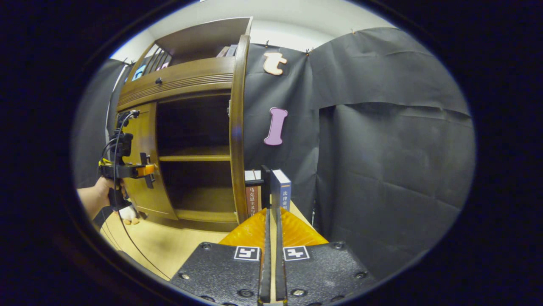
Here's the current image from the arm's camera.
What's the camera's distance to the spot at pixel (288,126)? approx. 107.0 cm
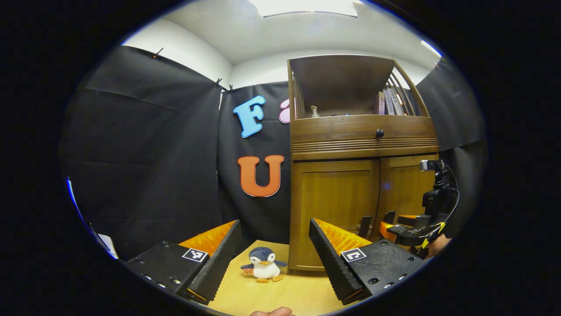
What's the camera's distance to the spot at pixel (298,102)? approx. 58.6 cm
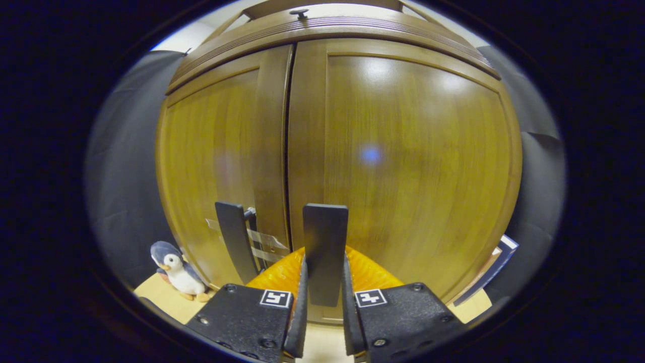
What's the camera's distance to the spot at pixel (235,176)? approx. 14.9 cm
